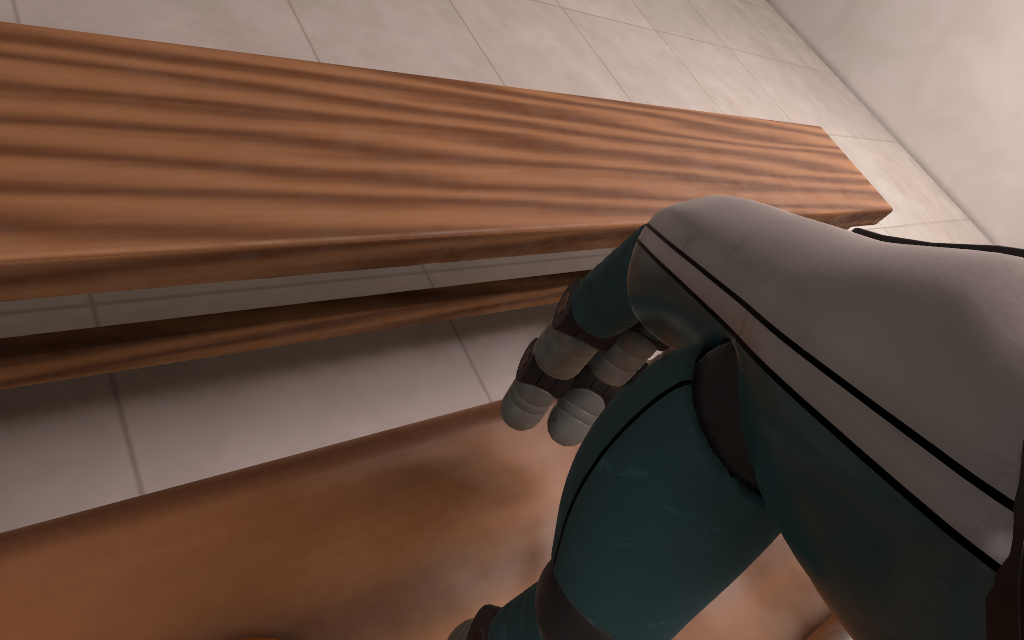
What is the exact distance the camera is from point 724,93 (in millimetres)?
2924

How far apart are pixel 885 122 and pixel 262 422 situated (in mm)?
4141

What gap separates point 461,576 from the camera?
196 millimetres

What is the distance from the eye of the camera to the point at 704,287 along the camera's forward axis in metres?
0.100

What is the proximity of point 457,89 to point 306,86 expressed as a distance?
0.801ft

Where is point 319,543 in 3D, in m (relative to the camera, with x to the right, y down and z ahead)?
(-0.053, 0.062, 0.182)

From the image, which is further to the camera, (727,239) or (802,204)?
(802,204)

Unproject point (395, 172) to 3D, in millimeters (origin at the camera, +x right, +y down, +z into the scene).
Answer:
(-141, -178, 794)

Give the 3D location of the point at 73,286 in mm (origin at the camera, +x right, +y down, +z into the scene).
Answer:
(-378, -29, 566)

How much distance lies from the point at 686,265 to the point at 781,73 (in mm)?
3952

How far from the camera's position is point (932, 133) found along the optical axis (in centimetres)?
375.5

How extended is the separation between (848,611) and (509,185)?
33.66 inches

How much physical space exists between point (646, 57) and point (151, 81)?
238.5 cm

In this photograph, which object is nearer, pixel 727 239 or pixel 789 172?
pixel 727 239

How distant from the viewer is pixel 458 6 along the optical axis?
7.097 ft

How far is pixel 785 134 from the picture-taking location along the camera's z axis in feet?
5.142

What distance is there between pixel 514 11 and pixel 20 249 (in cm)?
214.9

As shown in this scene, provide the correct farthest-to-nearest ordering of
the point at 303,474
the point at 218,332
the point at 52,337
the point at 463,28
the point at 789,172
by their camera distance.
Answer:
the point at 463,28 → the point at 789,172 → the point at 218,332 → the point at 52,337 → the point at 303,474

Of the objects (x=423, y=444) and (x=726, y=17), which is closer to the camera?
(x=423, y=444)

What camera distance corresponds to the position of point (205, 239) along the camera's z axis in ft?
1.996

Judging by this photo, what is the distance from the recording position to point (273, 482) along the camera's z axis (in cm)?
18.6

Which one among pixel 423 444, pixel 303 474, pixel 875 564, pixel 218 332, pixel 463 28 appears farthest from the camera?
pixel 463 28

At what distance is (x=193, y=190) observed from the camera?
2.080ft
